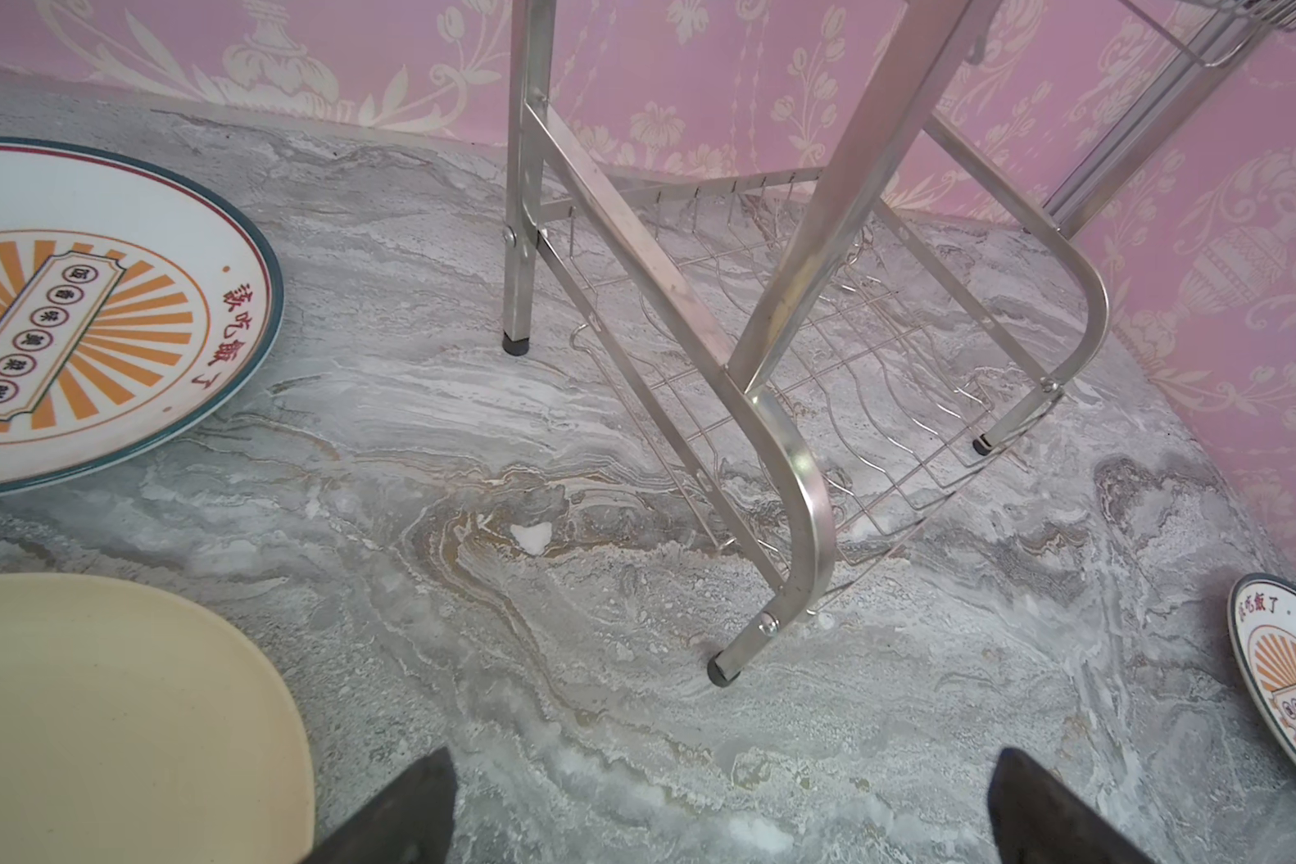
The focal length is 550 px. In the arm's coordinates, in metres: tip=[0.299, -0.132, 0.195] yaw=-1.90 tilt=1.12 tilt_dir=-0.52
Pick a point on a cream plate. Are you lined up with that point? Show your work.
Cream plate: pixel (96, 749)
Where the gripper would land if lowered straight down: (567, 841)
Error right in the picture ~ -0.171 m
Error up in the picture ~ 0.023 m
Picture right, in the arm's axes = (cos(yaw), sin(yaw)) = (cos(-1.90), sin(-1.90)) = (-0.323, -0.946)
Picture up, in the arm's axes = (-sin(yaw), cos(yaw)) = (0.946, -0.323)
Move = error right * picture right + error up * picture up = -0.171 * (-0.323, -0.946) + 0.023 * (0.946, -0.323) = (0.077, 0.154) m
New position = tip + move = (0.299, -0.132) + (0.077, 0.154) = (0.376, 0.022) m
Distance to move = sqrt(0.077**2 + 0.154**2) = 0.172 m
Lined up (within 0.02 m)? 0.172 >= 0.02, so no
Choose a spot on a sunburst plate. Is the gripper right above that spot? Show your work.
Sunburst plate: pixel (70, 323)
Where the gripper would land if lowered straight down: (567, 841)
Error right in the picture ~ -0.265 m
Error up in the picture ~ 0.190 m
Picture right, in the arm's axes = (cos(yaw), sin(yaw)) = (cos(-1.90), sin(-1.90)) = (-0.323, -0.946)
Picture up, in the arm's axes = (-sin(yaw), cos(yaw)) = (0.946, -0.323)
Move = error right * picture right + error up * picture up = -0.265 * (-0.323, -0.946) + 0.190 * (0.946, -0.323) = (0.265, 0.189) m
New position = tip + move = (0.299, -0.132) + (0.265, 0.189) = (0.564, 0.057) m
Distance to move = sqrt(0.265**2 + 0.189**2) = 0.325 m
Lined up (within 0.02 m)? 0.325 >= 0.02, so no
